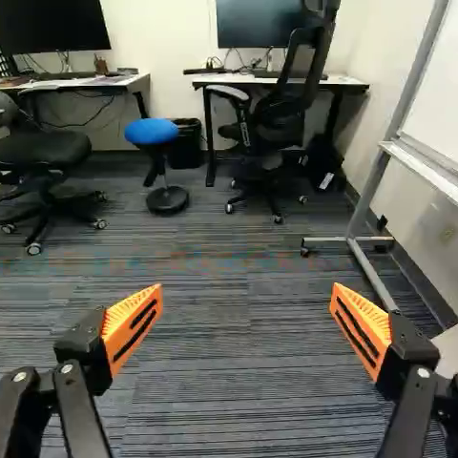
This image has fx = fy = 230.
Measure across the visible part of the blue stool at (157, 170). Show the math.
Physical size ≈ 61.2 cm
Edges: (149, 119), (164, 214)
Apparent size = √((164 - 149)² + (214 - 119)²) = 96 px
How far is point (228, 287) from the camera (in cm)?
120.0
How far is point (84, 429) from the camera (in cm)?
8.0
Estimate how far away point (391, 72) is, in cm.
137.9
